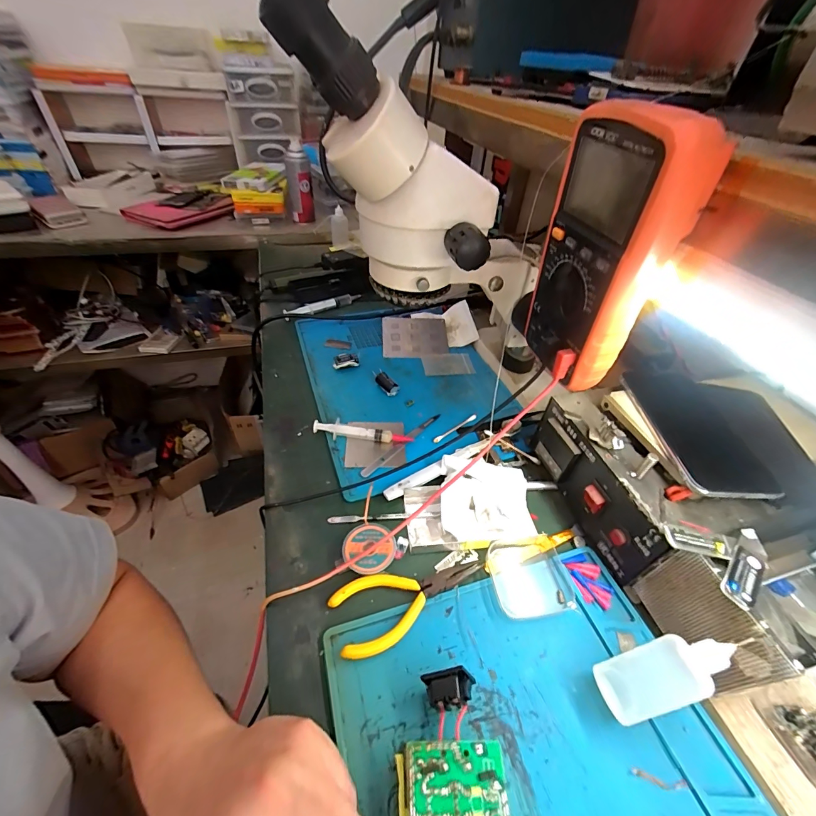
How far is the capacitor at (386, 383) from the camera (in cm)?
49.0
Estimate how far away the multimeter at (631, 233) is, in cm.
26.3
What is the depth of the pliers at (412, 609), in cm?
30.1
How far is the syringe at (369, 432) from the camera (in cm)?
42.3
